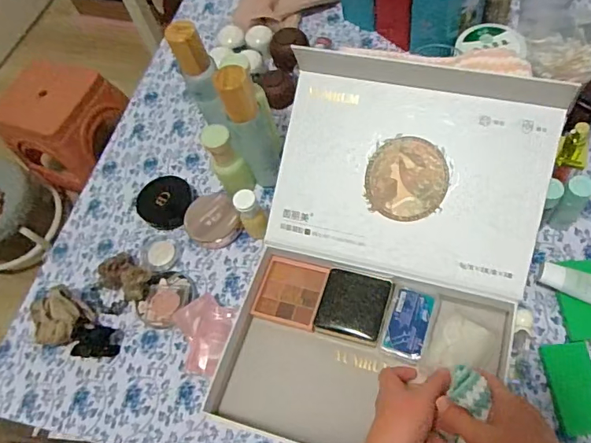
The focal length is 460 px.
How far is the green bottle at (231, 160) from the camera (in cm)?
55.9
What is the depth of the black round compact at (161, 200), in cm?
60.1
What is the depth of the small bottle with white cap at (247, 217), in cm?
54.4
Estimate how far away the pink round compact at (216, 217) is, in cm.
58.2
